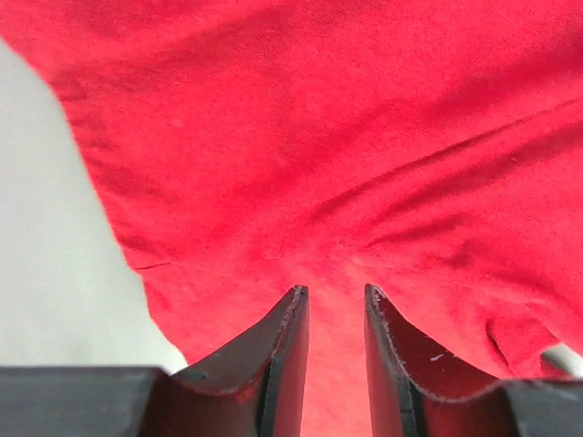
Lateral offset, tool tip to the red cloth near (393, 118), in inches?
My estimate is 0.8 in to the right.
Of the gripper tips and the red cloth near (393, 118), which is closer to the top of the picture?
The red cloth near (393, 118) is nearer the top of the picture than the gripper tips.
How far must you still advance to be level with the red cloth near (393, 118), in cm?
Around 5.5 cm forward.
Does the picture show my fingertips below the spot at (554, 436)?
No.
